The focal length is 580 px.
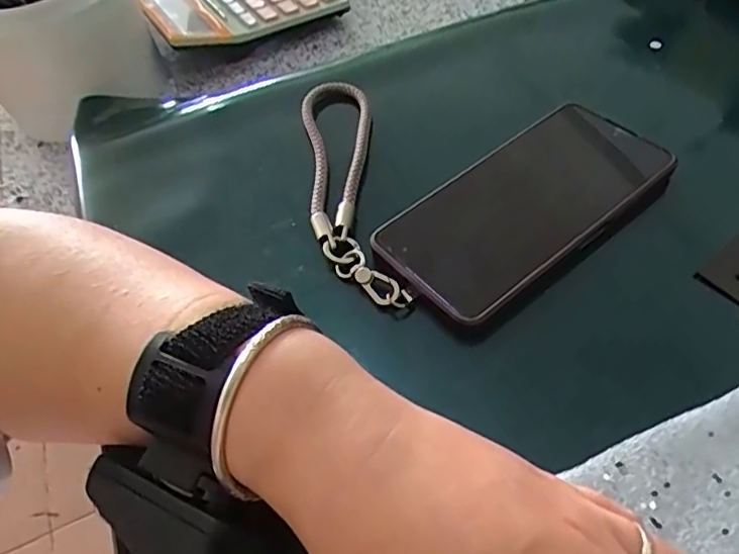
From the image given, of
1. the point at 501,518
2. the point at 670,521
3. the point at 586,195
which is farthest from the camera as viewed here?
the point at 586,195

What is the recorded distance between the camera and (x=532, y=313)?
0.298 m

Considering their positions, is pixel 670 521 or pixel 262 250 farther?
pixel 262 250

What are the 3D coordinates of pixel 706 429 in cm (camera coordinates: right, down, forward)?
(13.6, 6.1, 23.3)

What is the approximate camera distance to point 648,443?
9.17 inches

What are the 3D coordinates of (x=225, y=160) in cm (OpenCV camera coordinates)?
(-9.1, -7.4, 36.4)

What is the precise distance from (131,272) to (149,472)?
0.076m

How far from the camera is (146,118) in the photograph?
16.06 inches

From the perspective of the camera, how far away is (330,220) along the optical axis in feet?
1.059

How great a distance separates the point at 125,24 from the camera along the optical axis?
1.516 ft

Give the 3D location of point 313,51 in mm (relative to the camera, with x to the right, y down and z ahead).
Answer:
(-52, -210, 538)

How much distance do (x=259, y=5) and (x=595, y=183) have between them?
39.4 cm

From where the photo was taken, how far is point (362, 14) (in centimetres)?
56.5

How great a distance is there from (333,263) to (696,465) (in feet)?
0.613

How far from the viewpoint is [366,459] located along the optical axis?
0.167 metres

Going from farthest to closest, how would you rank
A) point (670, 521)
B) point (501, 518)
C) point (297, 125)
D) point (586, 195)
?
1. point (297, 125)
2. point (586, 195)
3. point (670, 521)
4. point (501, 518)

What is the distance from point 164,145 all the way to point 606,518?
13.48 inches

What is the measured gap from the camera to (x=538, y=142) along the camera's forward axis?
340mm

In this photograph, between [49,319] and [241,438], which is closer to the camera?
[241,438]

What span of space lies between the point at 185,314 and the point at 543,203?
19.4 centimetres

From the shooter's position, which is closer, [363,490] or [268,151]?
[363,490]

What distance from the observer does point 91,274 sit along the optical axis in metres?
0.227

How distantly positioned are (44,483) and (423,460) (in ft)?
3.501
